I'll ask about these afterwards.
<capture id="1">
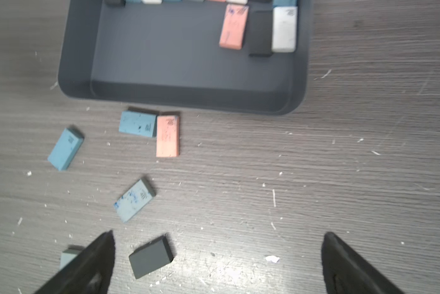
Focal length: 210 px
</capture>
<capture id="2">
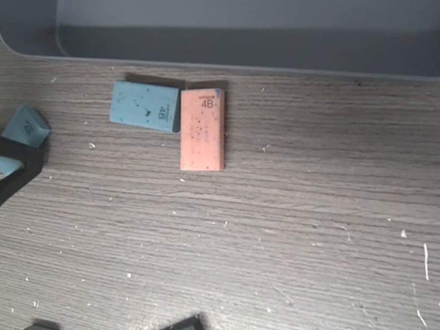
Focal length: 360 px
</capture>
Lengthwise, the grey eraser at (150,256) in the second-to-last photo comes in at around 0.047 m.
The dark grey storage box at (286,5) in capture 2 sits 0.200 m from the camera.
